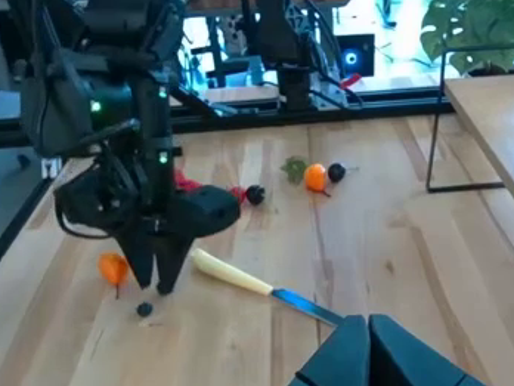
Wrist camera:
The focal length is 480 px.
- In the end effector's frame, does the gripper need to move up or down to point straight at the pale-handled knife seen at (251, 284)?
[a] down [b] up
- [a]
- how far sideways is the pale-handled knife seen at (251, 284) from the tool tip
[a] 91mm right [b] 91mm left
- [b]
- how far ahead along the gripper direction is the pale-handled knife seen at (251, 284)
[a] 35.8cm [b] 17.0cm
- [a]
